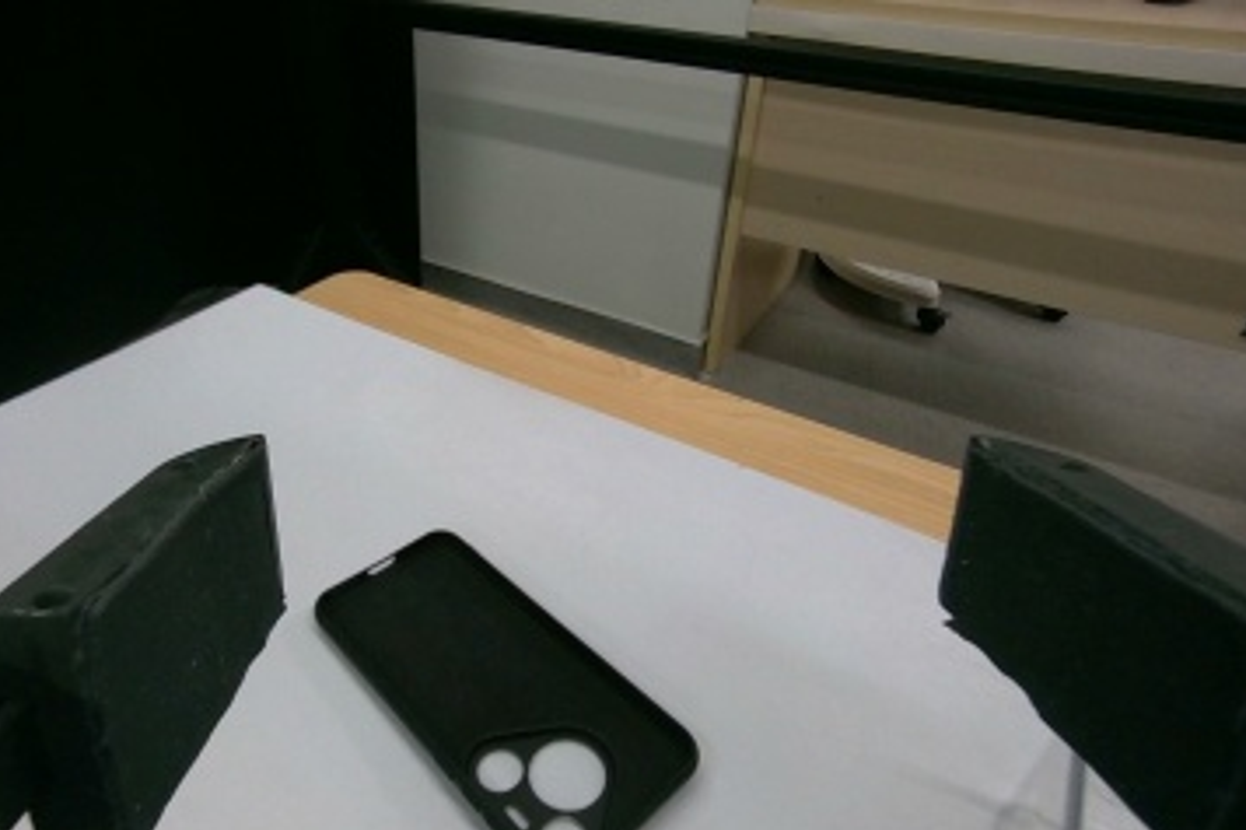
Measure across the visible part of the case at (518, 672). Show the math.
Physical size ≈ 7.6 cm
Opposite edges: (436, 756), (564, 627)
Apparent size = √((564 - 436)² + (756 - 627)²) = 182 px
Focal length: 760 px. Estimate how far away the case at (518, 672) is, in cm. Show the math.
Depth = focal length · physical size / apparent size = 760 · 7.6 / 182 = 31.7 cm
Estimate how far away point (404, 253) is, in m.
1.636
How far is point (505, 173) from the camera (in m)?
1.674
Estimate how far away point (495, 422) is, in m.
0.467
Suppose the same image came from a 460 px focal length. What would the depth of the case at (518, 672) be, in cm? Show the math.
Depth = focal length · physical size / apparent size = 460 · 7.6 / 182 = 19.2 cm
